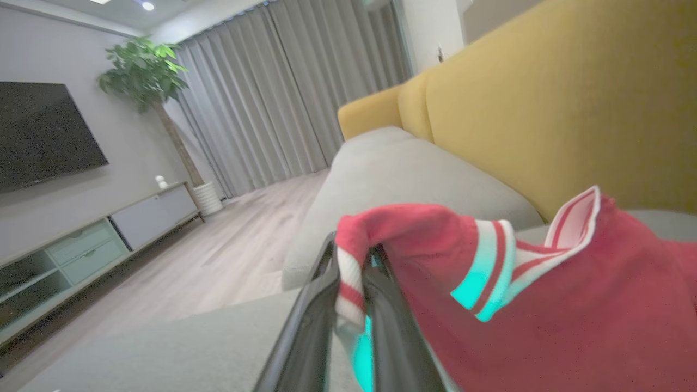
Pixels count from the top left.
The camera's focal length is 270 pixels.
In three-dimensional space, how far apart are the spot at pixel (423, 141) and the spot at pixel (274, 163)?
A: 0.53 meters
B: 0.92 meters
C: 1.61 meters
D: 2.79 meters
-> D
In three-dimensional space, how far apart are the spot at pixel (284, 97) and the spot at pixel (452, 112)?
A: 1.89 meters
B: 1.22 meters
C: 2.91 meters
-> C
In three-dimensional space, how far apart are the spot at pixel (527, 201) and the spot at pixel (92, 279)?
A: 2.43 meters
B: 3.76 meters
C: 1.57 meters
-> A
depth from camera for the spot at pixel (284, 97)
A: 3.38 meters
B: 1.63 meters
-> A
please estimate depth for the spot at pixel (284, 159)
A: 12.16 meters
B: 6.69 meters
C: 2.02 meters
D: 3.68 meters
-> D
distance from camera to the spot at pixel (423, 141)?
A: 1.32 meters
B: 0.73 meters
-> A
